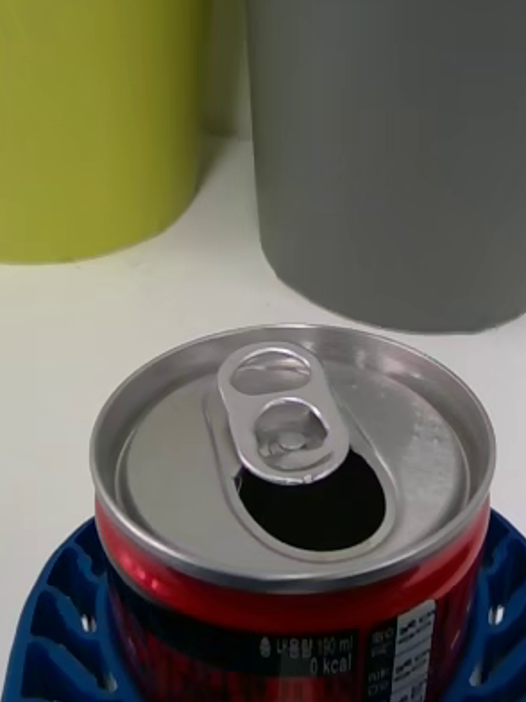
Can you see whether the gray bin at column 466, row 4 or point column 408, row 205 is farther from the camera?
My answer is point column 408, row 205.

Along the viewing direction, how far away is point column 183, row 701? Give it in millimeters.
Close to 98 millimeters.

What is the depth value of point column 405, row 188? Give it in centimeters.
It's roughly 26.7 centimeters from the lens.

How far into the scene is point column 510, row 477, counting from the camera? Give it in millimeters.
Its depth is about 259 millimeters.

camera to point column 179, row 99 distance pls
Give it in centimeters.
It's 33.3 centimeters away.

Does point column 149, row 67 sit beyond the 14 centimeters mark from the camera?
yes

